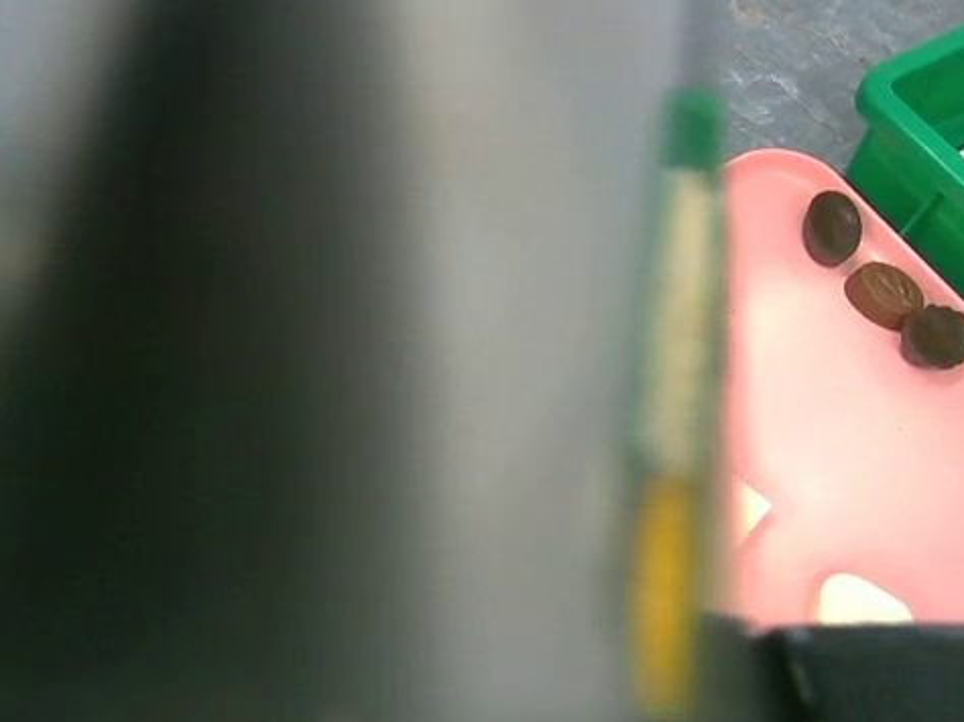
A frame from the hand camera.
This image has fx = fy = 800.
Q1. Robot, how far forward along the tool axis is the chocolate at (881,291) from your fingertips?
A1. 18.0 cm

Q2. Determine the left-right offset of the pink plastic tray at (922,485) from the fingertips.
A2. 21.5 cm right

Q3. How deep is the pink plastic tray relative to the fingertips, in the gripper's pointing direction?
A3. 9.8 cm

